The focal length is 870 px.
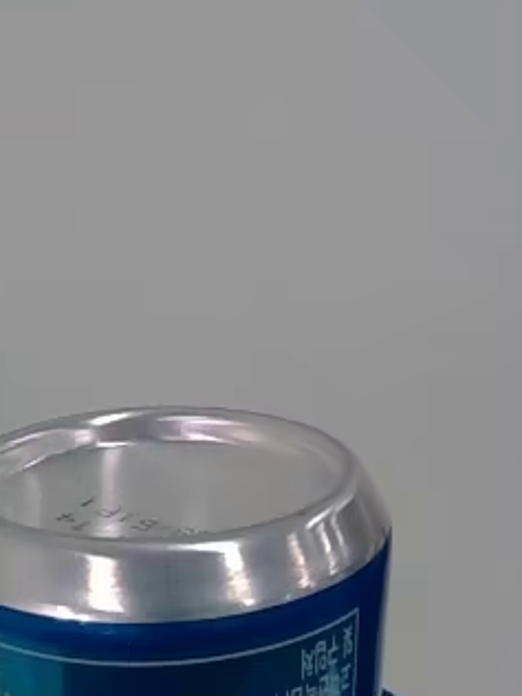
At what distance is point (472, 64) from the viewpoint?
0.334 meters

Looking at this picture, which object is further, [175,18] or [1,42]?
[175,18]

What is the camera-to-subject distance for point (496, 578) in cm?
41.0

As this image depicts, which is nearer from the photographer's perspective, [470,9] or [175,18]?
[175,18]

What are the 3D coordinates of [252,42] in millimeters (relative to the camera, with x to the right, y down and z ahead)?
(-3, -88, 259)

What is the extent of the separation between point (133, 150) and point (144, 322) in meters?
0.047

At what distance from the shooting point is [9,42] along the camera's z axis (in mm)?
207

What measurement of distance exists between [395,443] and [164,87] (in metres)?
0.165

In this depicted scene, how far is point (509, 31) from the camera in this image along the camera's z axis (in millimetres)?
344

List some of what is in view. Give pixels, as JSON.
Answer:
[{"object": "can", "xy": [153, 600]}]

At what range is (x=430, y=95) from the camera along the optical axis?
0.320 m

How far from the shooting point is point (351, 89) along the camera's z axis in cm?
29.1

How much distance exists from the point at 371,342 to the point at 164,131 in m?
0.116

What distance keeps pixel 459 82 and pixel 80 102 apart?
0.532 ft

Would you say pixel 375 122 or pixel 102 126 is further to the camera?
pixel 375 122

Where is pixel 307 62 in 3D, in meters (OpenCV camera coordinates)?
(0.013, -0.087, 0.276)

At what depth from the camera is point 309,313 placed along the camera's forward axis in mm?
294

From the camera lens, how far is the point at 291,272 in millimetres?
285
